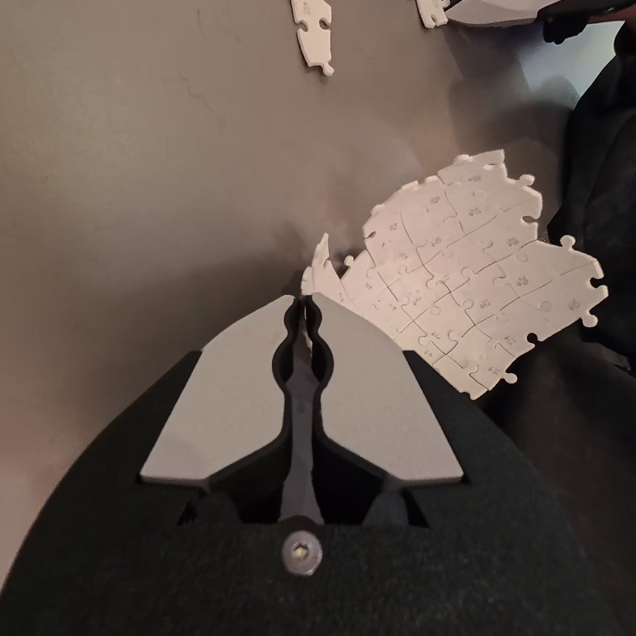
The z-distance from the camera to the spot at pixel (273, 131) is 0.17 m.
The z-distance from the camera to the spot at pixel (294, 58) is 0.17 m.
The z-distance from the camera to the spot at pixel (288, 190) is 0.17 m.
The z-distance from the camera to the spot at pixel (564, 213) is 0.32 m.
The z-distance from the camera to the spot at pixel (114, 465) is 0.06 m.
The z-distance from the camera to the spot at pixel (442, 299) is 0.18 m.
